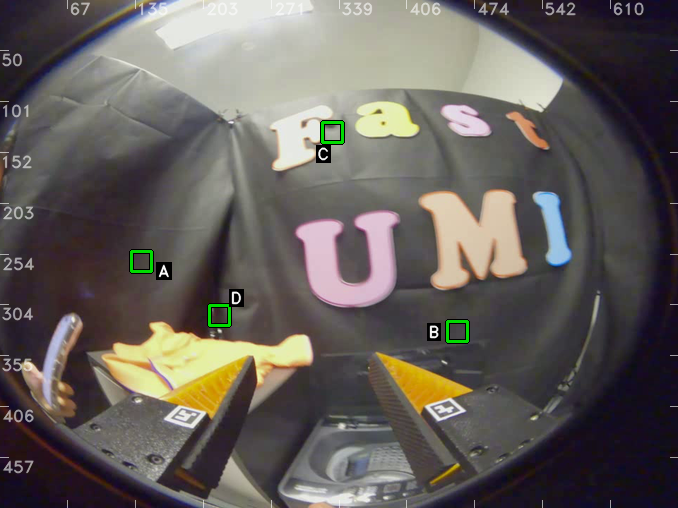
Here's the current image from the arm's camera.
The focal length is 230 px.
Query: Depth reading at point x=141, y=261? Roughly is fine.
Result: 47 centimeters
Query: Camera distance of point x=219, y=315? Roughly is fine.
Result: 68 centimeters
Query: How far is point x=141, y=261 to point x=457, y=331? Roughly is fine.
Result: 87 centimeters
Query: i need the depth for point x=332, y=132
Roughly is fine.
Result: 67 centimeters
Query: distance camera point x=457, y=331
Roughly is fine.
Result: 50 centimeters
